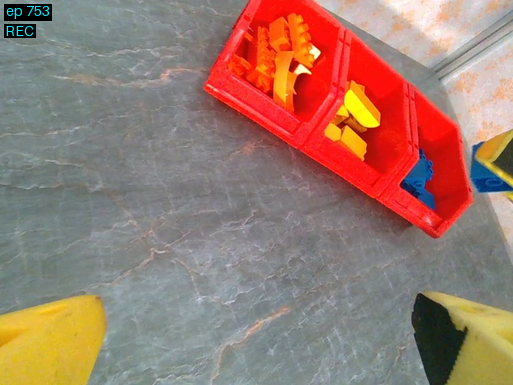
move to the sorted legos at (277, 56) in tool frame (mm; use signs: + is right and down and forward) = [+21, -57, +312]
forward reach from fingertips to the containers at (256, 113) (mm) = 257
